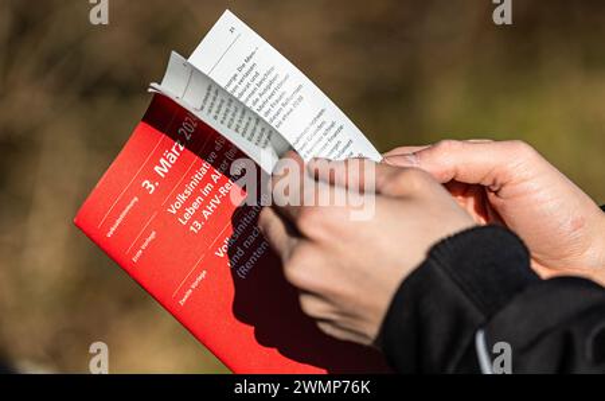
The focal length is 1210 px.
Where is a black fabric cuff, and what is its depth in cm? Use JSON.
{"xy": [453, 298], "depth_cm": 51.3}
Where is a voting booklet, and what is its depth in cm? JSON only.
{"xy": [202, 210], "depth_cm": 63.3}
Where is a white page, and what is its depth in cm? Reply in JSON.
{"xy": [278, 92], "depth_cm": 59.5}
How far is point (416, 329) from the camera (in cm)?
52.0
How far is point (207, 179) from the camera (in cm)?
62.7
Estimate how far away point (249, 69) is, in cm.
59.5
